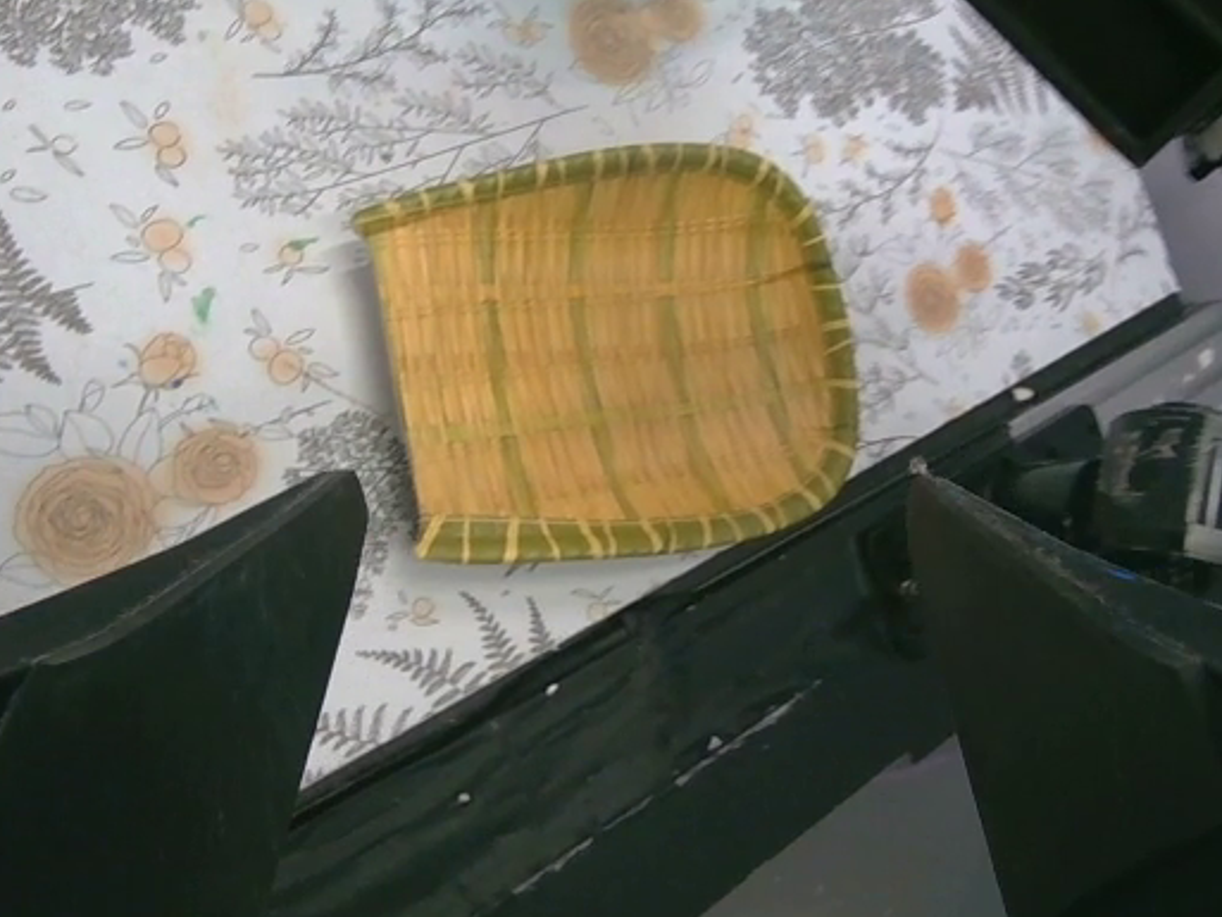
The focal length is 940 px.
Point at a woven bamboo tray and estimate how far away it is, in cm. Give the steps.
Pixel: (620, 332)
Edge pixels: (579, 155), (654, 550)
Span in pixels = √((654 − 579)² + (550 − 155)²) = 402 px
True span ≈ 15.8 cm
Depth = focal length × true span / span in pixels = 940 × 15.8 / 402 = 36.9 cm
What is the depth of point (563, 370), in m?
0.379
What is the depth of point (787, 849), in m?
0.416
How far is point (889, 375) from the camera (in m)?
0.485
